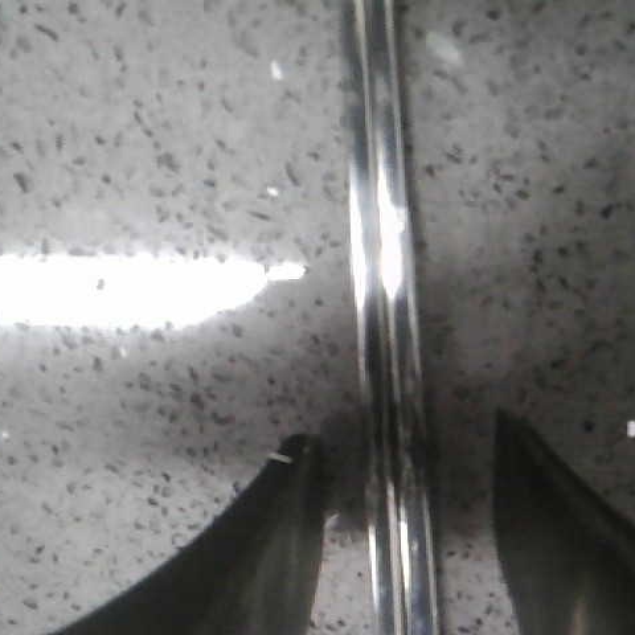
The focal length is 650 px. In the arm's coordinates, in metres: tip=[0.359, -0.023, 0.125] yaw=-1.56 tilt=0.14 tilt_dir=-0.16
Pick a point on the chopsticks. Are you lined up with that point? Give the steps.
Chopsticks: pixel (386, 331)
Going straight down, the gripper lands at: (415, 455)
Error right in the picture ≈ -0.005 m
Error up in the picture ≈ 0.025 m
Picture right, in the arm's axes = (cos(yaw), sin(yaw)) = (cos(-1.56), sin(-1.56)) = (0.011, -1.000)
Picture up, in the arm's axes = (-sin(yaw), cos(yaw)) = (1.000, 0.011)
Move = error right × picture right + error up × picture up = -0.005 × (0.011, -1.000) + 0.025 × (1.000, 0.011) = (0.025, 0.005) m
Target = tip + move = (0.359, -0.023) + (0.025, 0.005) = (0.384, -0.018) m
Distance to move = √(0.025² + 0.005²) = 0.025 m
Lined up (within 0.02 m)? 0.025 ≥ 0.02, so no
